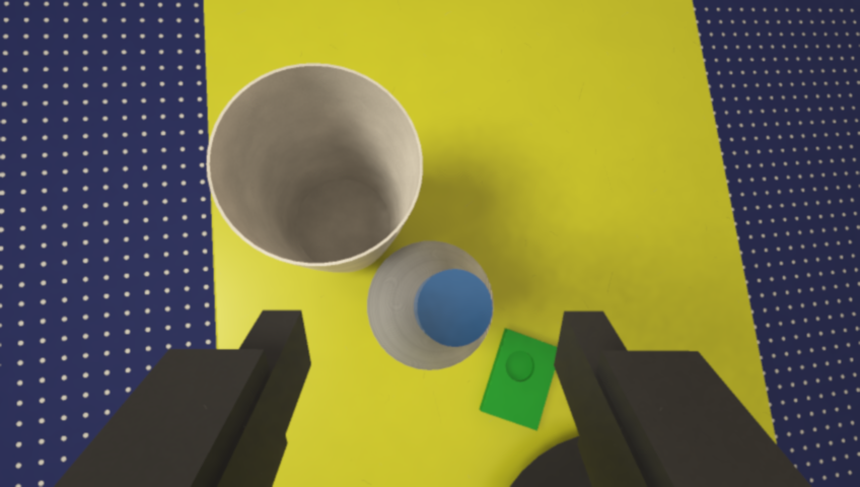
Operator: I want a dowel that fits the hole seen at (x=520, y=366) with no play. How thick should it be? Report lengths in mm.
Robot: 27 millimetres
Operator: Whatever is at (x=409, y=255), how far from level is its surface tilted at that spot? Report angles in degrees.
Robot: 62°
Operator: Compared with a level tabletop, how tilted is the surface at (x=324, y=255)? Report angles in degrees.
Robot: 0°
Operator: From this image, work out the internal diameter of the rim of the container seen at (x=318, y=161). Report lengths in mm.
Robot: 97 millimetres
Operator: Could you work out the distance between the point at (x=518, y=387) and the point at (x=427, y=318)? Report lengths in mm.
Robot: 241 millimetres
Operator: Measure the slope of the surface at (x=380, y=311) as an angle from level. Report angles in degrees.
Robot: 62°
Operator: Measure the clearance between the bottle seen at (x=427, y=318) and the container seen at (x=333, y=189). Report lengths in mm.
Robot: 5 millimetres
